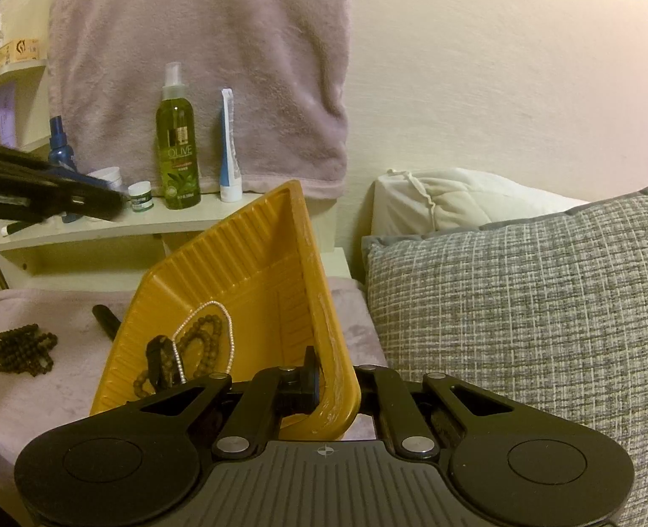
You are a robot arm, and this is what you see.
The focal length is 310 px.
the spot at (360, 219) depth from viewpoint: 486 millimetres
farthest of the spot at (191, 164) and the spot at (545, 145): the spot at (545, 145)
dist the spot at (360, 219) to the spot at (191, 164): 265 millimetres
the spot at (411, 99) z-depth: 393 millimetres
the spot at (494, 234) distance to camera: 277 millimetres
depth at the spot at (385, 115): 403 millimetres
